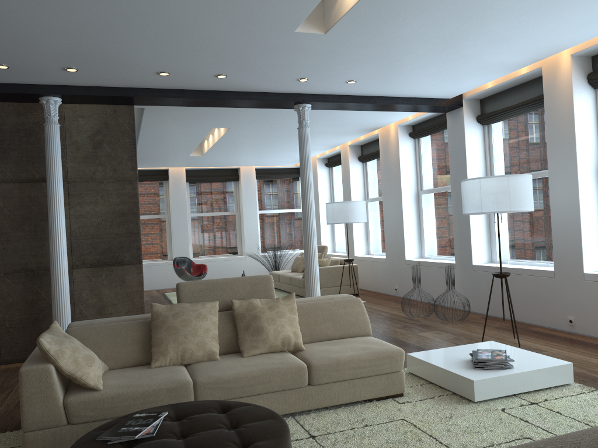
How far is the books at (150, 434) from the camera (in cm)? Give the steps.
Endpoints: (107, 443), (163, 419)
Physical size: about 30.5 cm
Size in the image = sqrt((163 - 107)^2 + (443 - 419)^2) = 61 px
Focal length: about 520 px
Distance from the camera = focal length * physical size / size in the image = 520 * 30.5 / 61 = 260.0 cm
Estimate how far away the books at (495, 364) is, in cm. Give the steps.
Endpoints: (473, 364), (512, 364)
Physical size: about 30.4 cm
Size in the image = 512 - 473 = 39 px
Distance from the camera = focal length * physical size / size in the image = 520 * 30.4 / 39 = 405.3 cm
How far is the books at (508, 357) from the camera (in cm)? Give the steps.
Endpoints: (469, 354), (514, 361)
Physical size: about 35.2 cm
Size in the image = sqrt((514 - 469)^2 + (361 - 354)^2) = 46 px
Distance from the camera = focal length * physical size / size in the image = 520 * 35.2 / 46 = 397.9 cm
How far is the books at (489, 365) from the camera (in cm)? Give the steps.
Endpoints: (472, 365), (509, 366)
Physical size: about 28.4 cm
Size in the image = sqrt((509 - 472)^2 + (366 - 365)^2) = 37 px
Distance from the camera = focal length * physical size / size in the image = 520 * 28.4 / 37 = 399.1 cm
